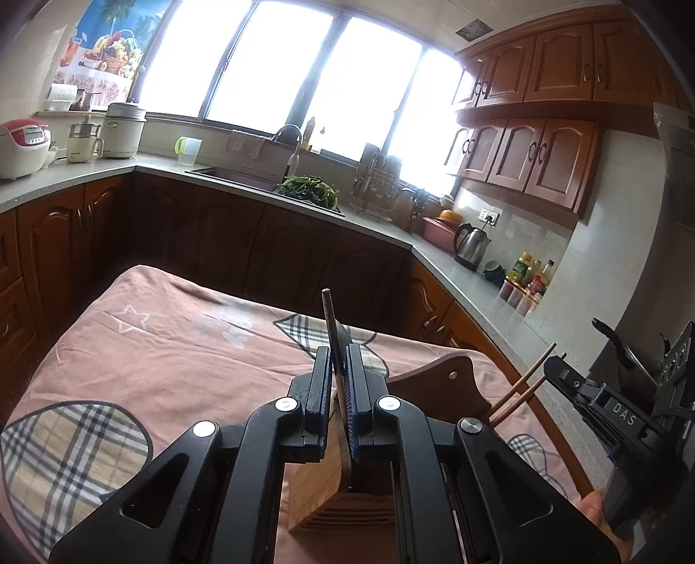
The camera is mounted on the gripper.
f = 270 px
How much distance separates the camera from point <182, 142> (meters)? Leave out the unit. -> 1.16
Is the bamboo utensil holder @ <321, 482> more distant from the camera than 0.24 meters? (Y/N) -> N
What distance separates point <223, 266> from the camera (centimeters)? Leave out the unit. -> 121
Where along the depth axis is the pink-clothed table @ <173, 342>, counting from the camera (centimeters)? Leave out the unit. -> 30
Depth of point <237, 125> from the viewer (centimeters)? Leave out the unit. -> 152
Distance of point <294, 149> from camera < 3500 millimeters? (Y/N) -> Y
